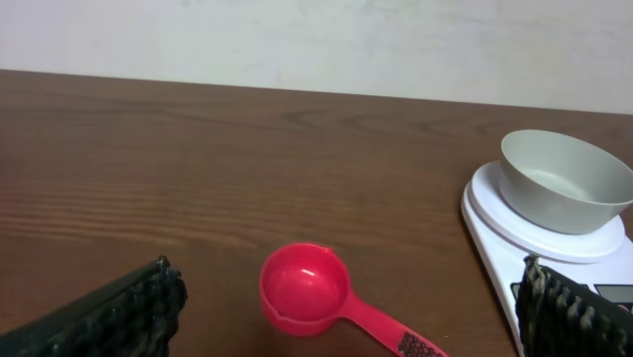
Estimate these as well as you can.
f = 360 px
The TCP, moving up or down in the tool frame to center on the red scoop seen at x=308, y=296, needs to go fourteen centimetres down.
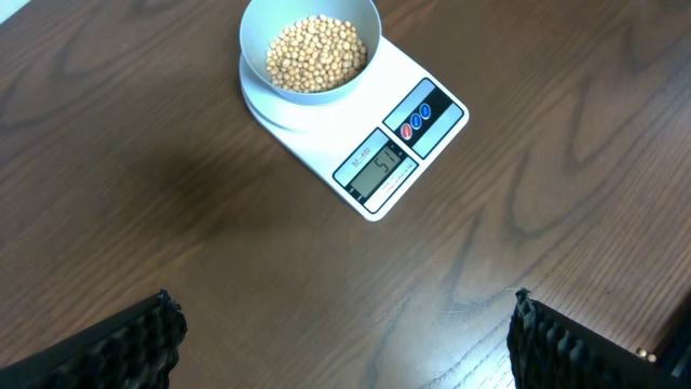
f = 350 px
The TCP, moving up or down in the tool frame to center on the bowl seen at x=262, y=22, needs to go seven centimetres up.
